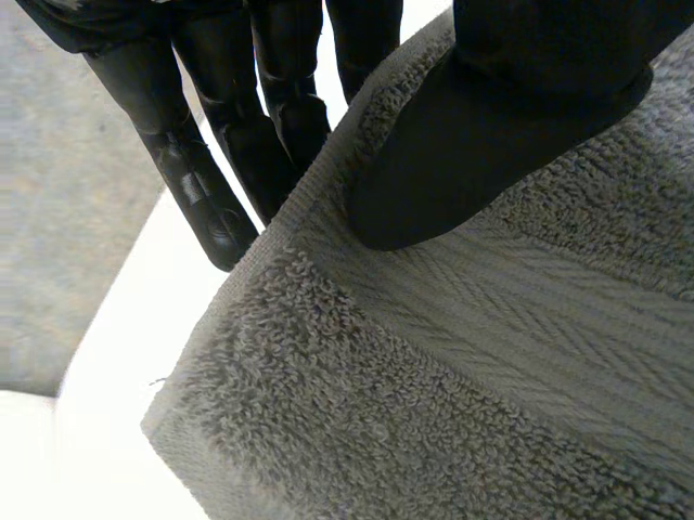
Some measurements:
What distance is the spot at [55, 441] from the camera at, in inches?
19.8
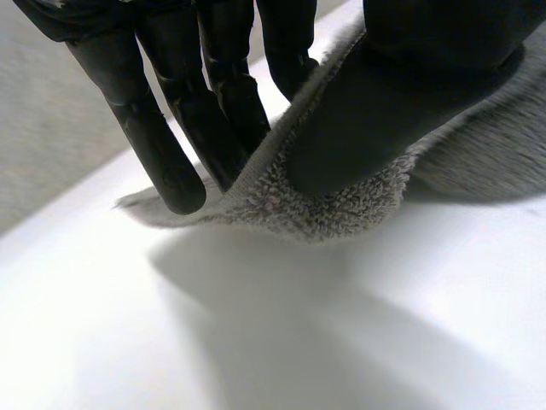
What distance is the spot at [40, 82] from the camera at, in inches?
20.3
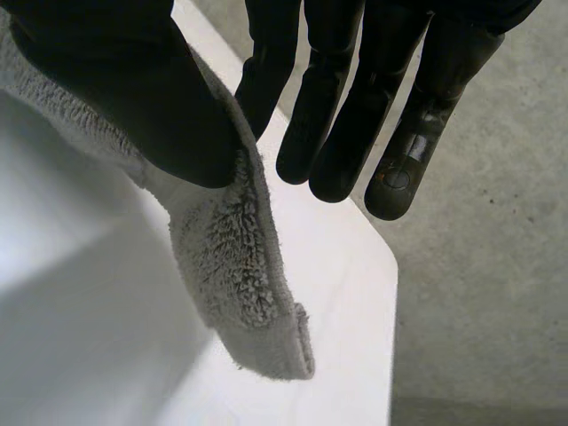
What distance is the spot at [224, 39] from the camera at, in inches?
27.8
